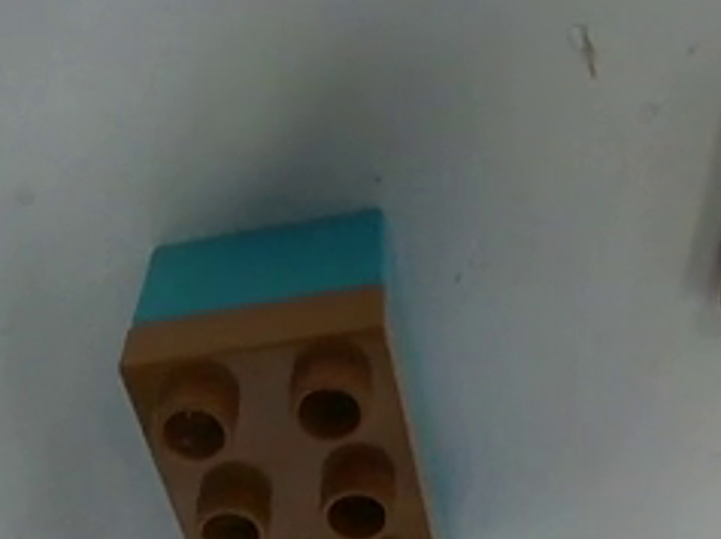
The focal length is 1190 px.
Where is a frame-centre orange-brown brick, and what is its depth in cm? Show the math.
Pixel: (283, 522)
Edges: (168, 498), (412, 455)
Apparent size = sqrt((412 - 168)^2 + (498 - 455)^2) = 248 px
Physical size ≈ 3.1 cm
Depth = focal length * physical size / apparent size = 1190 * 3.1 / 248 = 14.9 cm
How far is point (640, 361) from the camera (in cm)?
17.0
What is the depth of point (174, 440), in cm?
14.1
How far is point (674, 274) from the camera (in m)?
0.160
